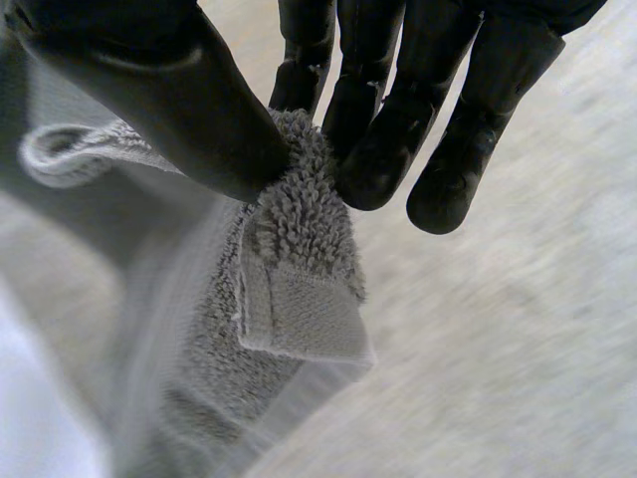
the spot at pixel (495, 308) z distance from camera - 52.2 cm.
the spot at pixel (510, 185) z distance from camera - 56.4 cm.
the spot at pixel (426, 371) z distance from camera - 51.8 cm.
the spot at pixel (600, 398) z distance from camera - 46.9 cm.
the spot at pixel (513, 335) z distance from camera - 50.9 cm.
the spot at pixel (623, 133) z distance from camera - 55.1 cm.
